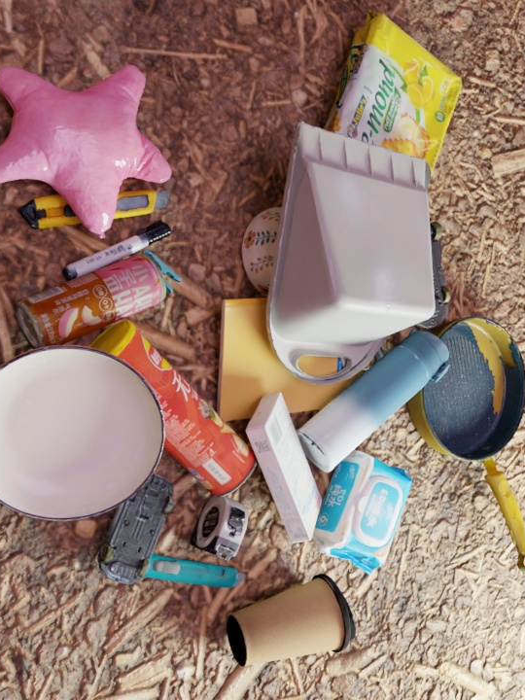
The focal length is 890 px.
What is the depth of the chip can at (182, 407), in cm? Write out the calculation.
Opposite edges: (99, 334), (242, 484)
True span across the line of sight ≈ 22.4 cm
Apparent span = √((242 - 99)² + (484 - 334)²) = 207 px
Depth = focal length · true span / apparent span = 890 · 22.4 / 207 = 96.3 cm
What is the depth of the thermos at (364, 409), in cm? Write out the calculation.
Opposite edges: (307, 457), (442, 341)
True span across the line of sight ≈ 22.1 cm
Apparent span = √((442 - 307)² + (457 - 341)²) = 178 px
Depth = focal length · true span / apparent span = 890 · 22.1 / 178 = 110.5 cm
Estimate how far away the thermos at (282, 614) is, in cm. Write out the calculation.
Opposite edges: (232, 653), (349, 605)
True span across the line of sight ≈ 14.8 cm
Apparent span = √((349 - 232)² + (653 - 605)²) = 126 px
Depth = focal length · true span / apparent span = 890 · 14.8 / 126 = 104.5 cm
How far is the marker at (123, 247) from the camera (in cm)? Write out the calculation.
Opposite edges: (64, 277), (169, 226)
True span across the line of sight ≈ 12.6 cm
Apparent span = √((169 - 64)² + (277 - 226)²) = 117 px
Depth = focal length · true span / apparent span = 890 · 12.6 / 117 = 95.8 cm
